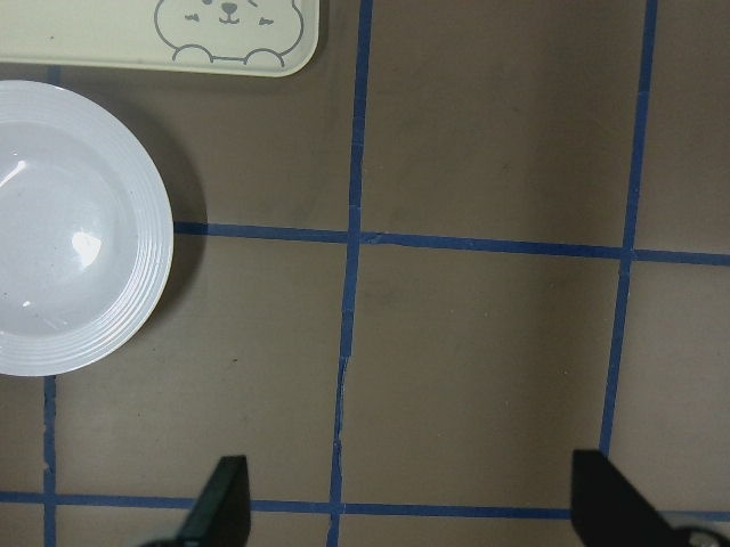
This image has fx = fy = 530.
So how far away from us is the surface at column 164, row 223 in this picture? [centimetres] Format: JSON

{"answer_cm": 41.2}

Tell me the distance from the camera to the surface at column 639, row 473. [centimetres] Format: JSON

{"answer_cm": 48.0}

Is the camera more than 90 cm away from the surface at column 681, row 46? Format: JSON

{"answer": false}

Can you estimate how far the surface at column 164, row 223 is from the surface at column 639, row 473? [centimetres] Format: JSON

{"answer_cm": 46.8}

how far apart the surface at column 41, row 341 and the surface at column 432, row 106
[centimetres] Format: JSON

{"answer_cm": 36.8}

